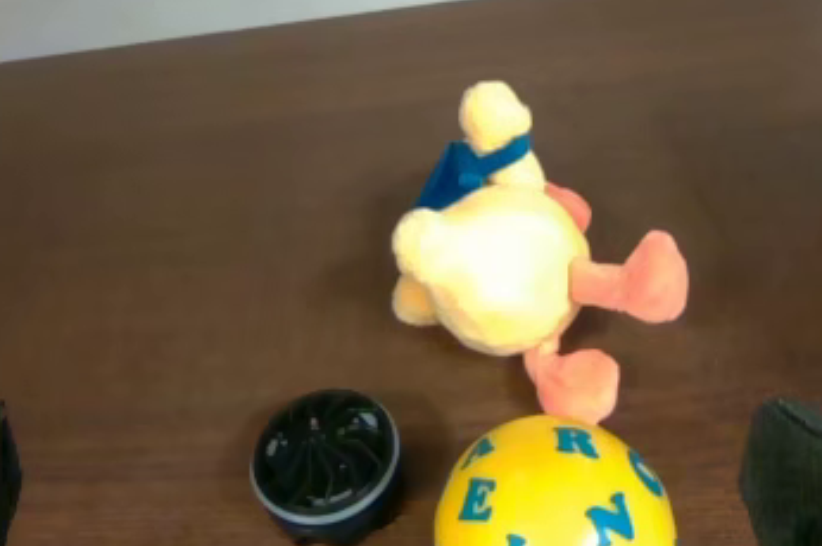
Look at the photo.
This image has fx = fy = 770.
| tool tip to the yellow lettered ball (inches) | 5.3 |
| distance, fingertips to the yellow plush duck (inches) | 7.7 |
